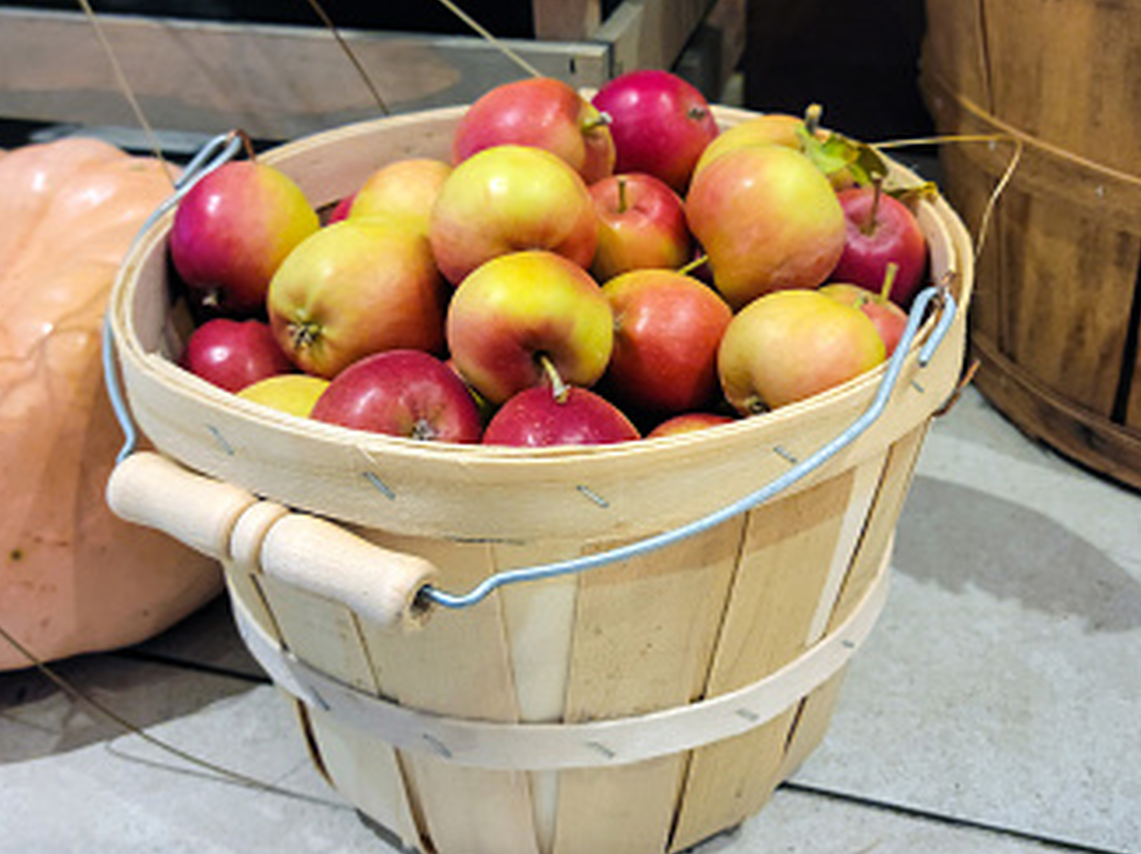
### Let me check the distance from the basket metal wire handle at (x=383, y=568) to the red apple at (x=358, y=295).
13.2 cm.

### Find the distance between the pile of apple at (x=554, y=274) and the camera.
60.2 cm.

### what depth is the wooden bushel basket at (x=544, y=656) at
58.4 cm.

### How long would a straight line from the pile of apple at (x=554, y=274) to the wooden bushel basket at (x=544, y=656) be?
11.8 cm.

### Please estimate how far the wooden handle grip at (x=271, y=544) lies from the point at (x=110, y=589).
22.1 cm.

### Judging from the image, how far is the point at (x=383, y=701) from the point at (x=628, y=481)?
13.3 cm.

### How far away from the viewer does the basket metal wire handle at (x=383, y=568) sit?
53.5 cm.

